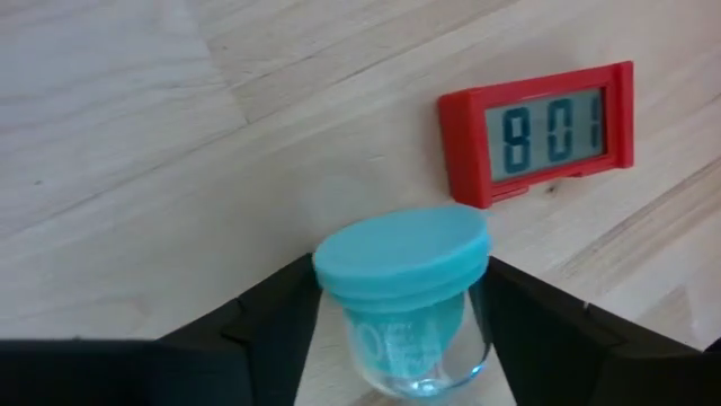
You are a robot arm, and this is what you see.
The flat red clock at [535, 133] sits 10.6cm from the camera.
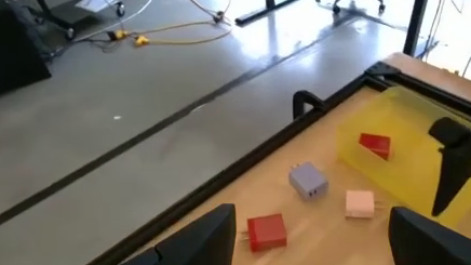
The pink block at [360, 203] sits 55.3cm from the camera.
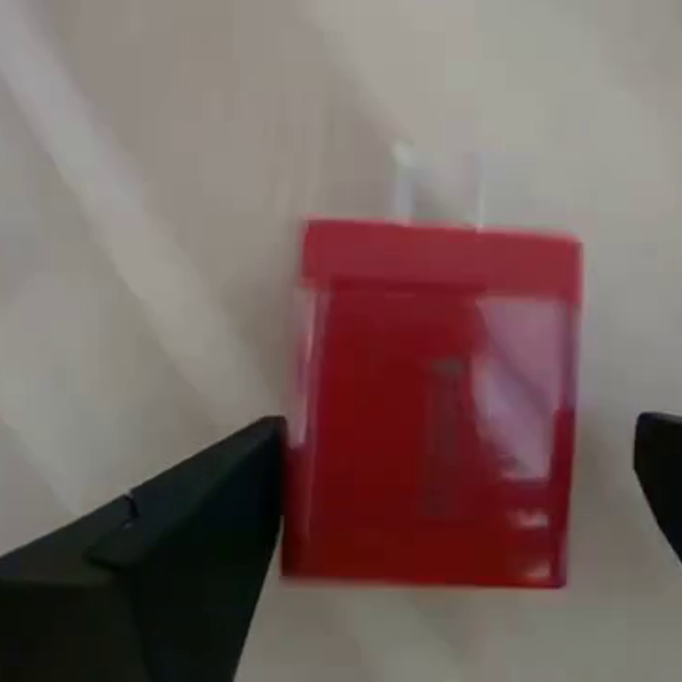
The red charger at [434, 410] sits 9.2cm from the camera.
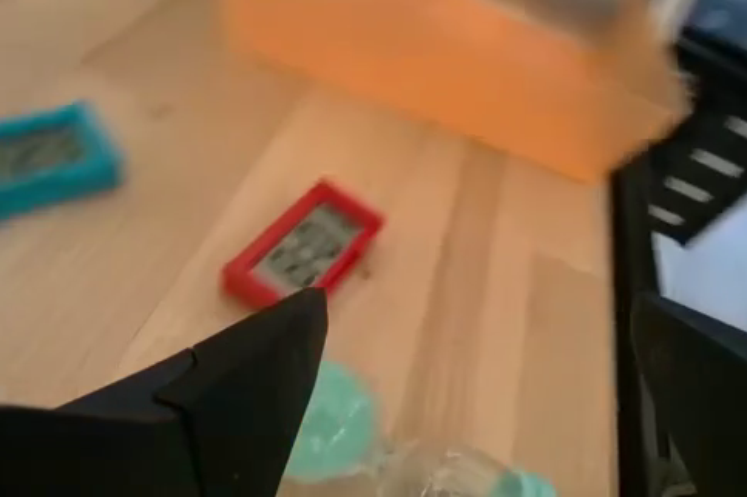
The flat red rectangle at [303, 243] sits 20.0cm from the camera.
